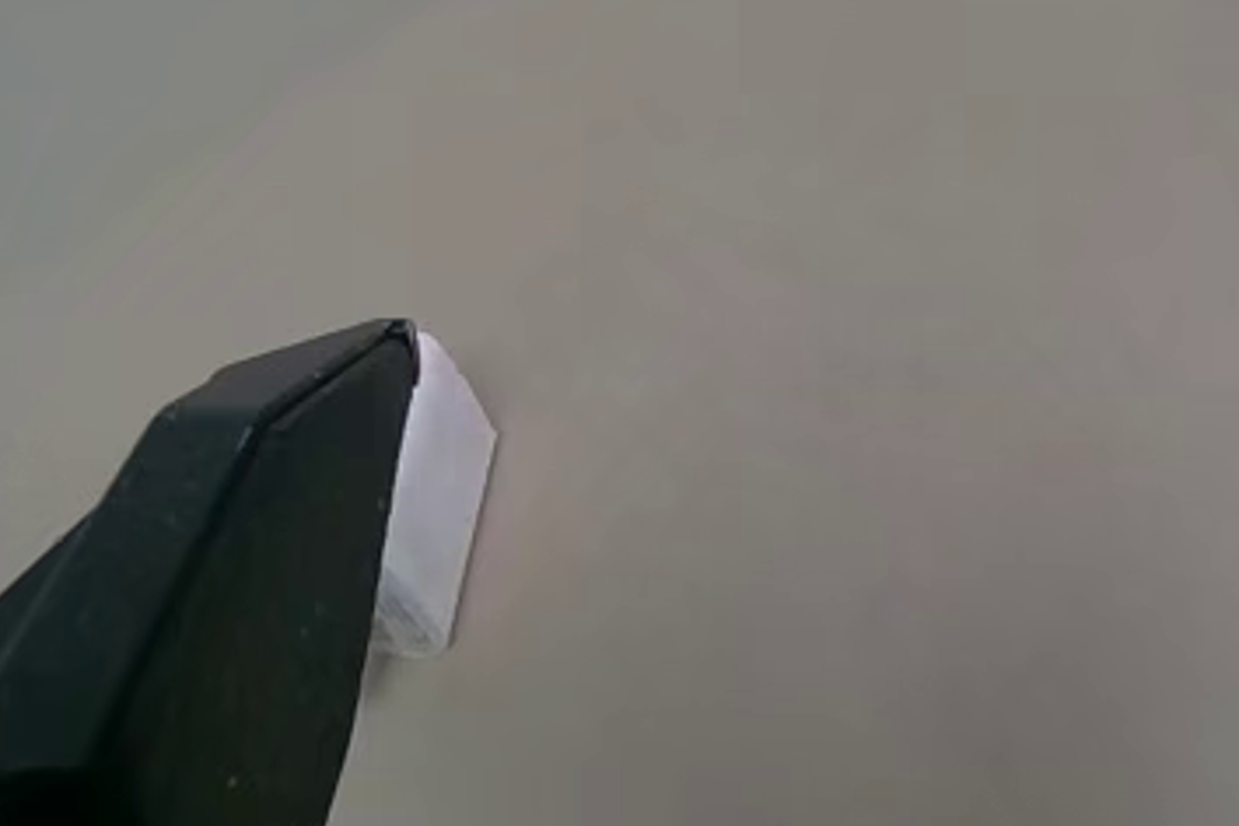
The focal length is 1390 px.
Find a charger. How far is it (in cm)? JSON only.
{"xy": [446, 505], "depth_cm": 24.2}
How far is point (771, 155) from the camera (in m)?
0.307
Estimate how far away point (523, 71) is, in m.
0.346
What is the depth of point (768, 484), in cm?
25.1
